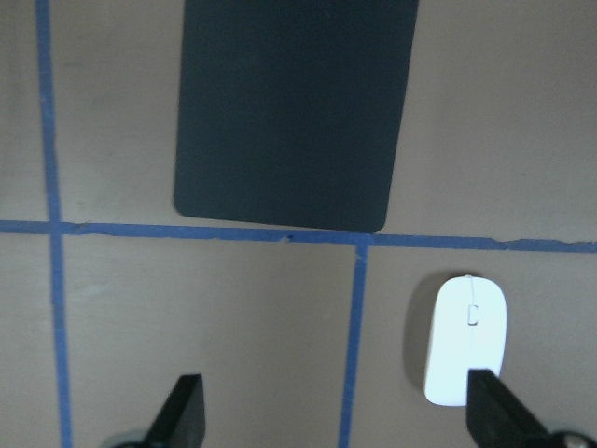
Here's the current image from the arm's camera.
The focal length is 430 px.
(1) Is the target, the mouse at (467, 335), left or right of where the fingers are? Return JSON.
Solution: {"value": "right"}
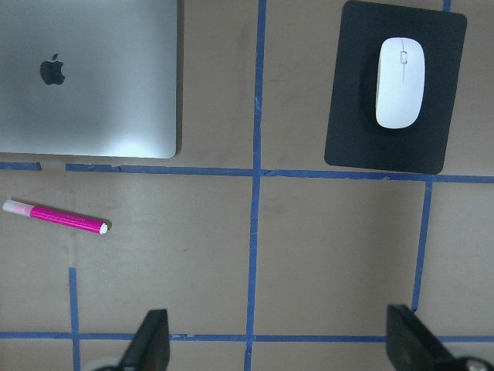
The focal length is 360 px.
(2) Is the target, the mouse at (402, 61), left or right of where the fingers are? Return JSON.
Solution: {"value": "right"}
